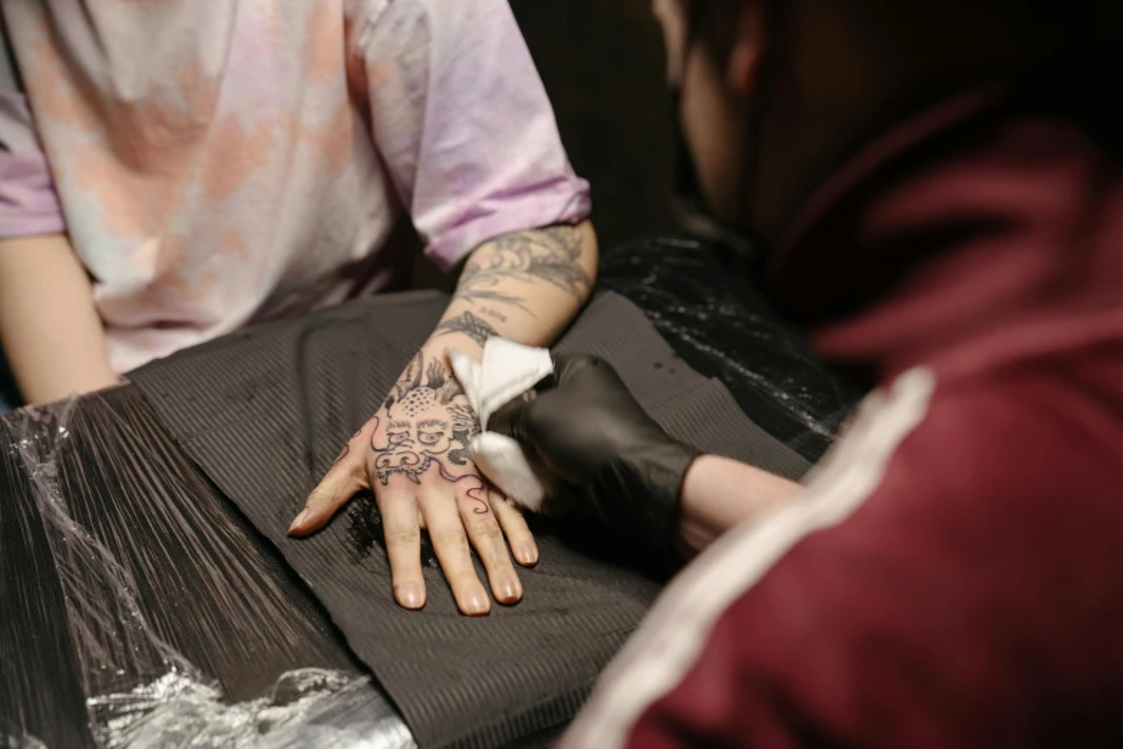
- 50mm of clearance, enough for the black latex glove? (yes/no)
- no
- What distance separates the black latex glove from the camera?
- 999mm
